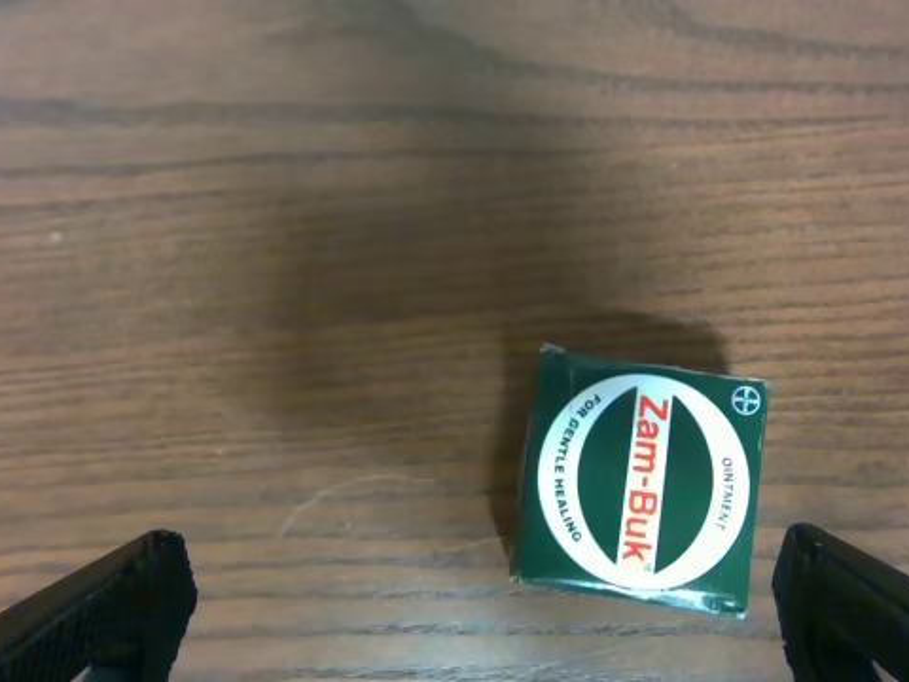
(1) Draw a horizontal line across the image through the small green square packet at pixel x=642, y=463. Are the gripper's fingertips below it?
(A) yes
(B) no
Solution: A
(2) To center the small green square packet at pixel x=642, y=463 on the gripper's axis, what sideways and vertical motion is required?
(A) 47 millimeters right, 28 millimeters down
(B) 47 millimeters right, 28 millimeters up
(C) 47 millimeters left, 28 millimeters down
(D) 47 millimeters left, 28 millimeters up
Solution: A
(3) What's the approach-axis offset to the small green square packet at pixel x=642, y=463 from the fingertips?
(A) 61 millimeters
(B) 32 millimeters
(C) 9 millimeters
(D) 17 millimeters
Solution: A
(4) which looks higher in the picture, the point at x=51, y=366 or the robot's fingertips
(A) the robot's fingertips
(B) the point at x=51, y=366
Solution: B
